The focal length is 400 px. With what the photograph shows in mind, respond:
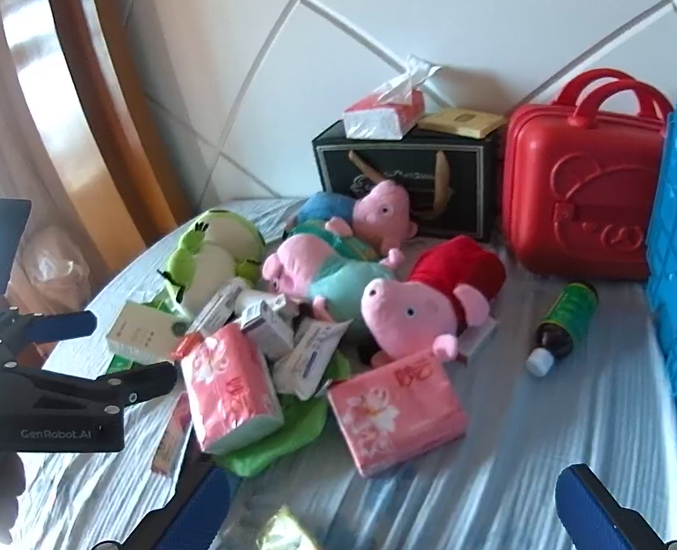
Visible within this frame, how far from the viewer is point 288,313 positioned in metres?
0.46

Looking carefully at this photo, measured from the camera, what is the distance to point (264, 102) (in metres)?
0.77

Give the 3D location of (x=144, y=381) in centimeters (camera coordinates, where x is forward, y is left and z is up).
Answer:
(18.4, 10.2, -5.0)

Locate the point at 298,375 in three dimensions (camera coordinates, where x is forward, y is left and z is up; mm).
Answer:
(396, 42, -101)

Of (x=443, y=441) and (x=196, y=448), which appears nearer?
(x=443, y=441)

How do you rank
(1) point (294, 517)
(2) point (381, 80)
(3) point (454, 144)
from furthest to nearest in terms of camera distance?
(2) point (381, 80)
(3) point (454, 144)
(1) point (294, 517)

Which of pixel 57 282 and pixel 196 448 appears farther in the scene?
pixel 57 282

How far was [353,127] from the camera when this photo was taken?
0.56 metres

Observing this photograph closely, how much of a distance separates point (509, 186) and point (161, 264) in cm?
68.9

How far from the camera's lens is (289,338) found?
444 mm

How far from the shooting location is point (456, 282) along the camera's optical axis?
0.43 metres

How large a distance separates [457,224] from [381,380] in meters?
0.34

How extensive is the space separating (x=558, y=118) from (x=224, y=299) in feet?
1.57

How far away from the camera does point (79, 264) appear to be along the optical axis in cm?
129.8

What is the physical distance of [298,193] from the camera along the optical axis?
888 mm

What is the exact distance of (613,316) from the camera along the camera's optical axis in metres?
0.44

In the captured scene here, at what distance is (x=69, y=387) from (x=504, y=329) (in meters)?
0.46

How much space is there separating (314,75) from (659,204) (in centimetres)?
60.2

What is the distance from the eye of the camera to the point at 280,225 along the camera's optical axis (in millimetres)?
795

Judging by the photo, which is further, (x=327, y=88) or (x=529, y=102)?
(x=327, y=88)

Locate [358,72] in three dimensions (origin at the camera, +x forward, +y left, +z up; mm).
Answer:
(649, -23, 366)

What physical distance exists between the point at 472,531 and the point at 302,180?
74.4 cm

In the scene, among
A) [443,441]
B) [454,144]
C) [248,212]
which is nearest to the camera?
[443,441]
